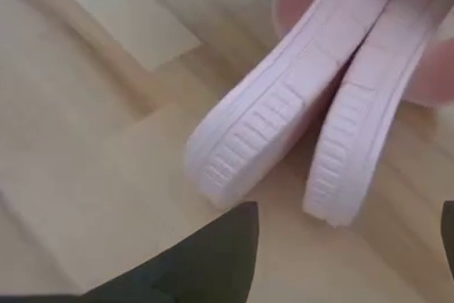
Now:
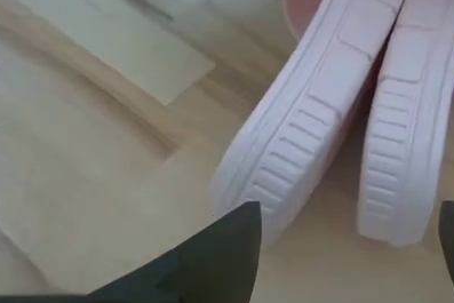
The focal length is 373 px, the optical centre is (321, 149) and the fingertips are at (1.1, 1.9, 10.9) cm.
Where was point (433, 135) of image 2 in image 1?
[377, 134]
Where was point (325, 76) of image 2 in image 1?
[299, 70]
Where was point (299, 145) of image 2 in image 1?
[268, 121]
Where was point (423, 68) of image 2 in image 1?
[379, 79]
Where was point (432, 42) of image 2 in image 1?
[390, 62]
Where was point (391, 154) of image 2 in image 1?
[341, 144]
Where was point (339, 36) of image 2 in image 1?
[316, 40]
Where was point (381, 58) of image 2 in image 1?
[347, 66]
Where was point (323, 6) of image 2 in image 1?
[308, 13]
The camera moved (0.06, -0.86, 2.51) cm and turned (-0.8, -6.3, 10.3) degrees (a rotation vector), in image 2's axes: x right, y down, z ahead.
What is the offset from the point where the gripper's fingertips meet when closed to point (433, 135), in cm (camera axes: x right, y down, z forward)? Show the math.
Match in image 1: (377, 134)
Lens distortion: small
Without the rotation = (377, 134) rotated by (0.8, 6.3, -10.3) degrees = (415, 115)
Shift in y = 115 - 135 = -20 px
Pixels from centre = 115 - 149 = -34 px
Depth = (focal length * move down - pixels from centre * move ahead) / shift = (373 * (-0.86) - (-34) * 2.51) / (-20) = (-320.78 - (-85.34)) / (-20) = -235.44 / (-20) = 11.8 cm
Right of the camera = (x - centre x) * depth / focal length = (433 - 321) * 11.8 / 373 = 3.5 cm
Down from the camera = (y - centre y) * depth / focal length = (135 - 149) * 11.8 / 373 = -0.4 cm
From the fingertips = (right, down, depth) - fingertips = (3.5, -0.4, 11.8) - (1.1, 1.9, 10.9) = (2.4, -2.3, 0.9) cm
If I closed now, would that point be between the fingertips? no
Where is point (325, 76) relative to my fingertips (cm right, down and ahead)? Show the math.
Match in image 1: (299, 70)
Lens distortion: small
Without the rotation = (299, 70) rotated by (0.8, 6.3, -10.3) degrees = (326, 66)
Shift in y = 66 - 76 = -10 px
Pixels from centre = 66 - 149 = -83 px
Depth = (focal length * move down - pixels from centre * move ahead) / shift = (373 * (-0.86) - (-83) * 2.51) / (-10) = (-320.78 - (-208.33)) / (-10) = -112.45 / (-10) = 11.2 cm
Right of the camera = (x - centre x) * depth / focal length = (325 - 321) * 11.2 / 373 = 0.1 cm
Down from the camera = (y - centre y) * depth / focal length = (76 - 149) * 11.2 / 373 = -2.2 cm
From the fingertips = (right, down, depth) - fingertips = (0.1, -2.2, 11.2) - (1.1, 1.9, 10.9) = (-1.0, -4.1, 0.3) cm
If I closed now, would that point be between the fingertips? no
